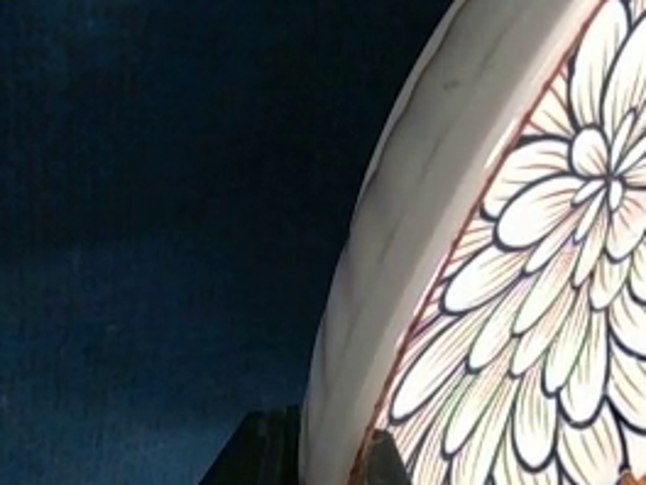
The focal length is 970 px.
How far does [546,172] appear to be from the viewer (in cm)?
17.4

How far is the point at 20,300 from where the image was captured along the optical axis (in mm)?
155

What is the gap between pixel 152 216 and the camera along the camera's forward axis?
0.536 ft

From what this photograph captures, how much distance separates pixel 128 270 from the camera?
0.17 m

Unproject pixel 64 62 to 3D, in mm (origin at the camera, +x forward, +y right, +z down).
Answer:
(141, -37, -25)

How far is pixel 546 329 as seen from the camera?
208 mm

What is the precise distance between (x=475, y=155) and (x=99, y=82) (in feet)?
0.24

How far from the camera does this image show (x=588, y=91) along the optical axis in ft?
0.55

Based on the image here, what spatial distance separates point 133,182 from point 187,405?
0.174ft

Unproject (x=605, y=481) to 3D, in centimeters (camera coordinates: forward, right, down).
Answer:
(23.5, 7.1, 6.0)

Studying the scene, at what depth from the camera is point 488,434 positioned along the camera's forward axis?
0.686ft

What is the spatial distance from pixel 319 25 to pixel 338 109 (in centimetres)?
1.8

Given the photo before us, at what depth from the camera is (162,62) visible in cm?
15.1

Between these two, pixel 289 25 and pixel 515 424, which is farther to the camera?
pixel 515 424

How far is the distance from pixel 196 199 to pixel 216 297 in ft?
0.07

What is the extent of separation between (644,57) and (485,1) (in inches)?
3.32

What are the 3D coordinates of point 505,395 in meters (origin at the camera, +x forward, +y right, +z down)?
(0.208, 0.040, 0.034)

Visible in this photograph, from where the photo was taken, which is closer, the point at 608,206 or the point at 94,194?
the point at 94,194

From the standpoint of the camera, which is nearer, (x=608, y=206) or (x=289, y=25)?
(x=289, y=25)

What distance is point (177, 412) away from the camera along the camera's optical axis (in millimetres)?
190

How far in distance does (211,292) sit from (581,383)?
0.10 meters
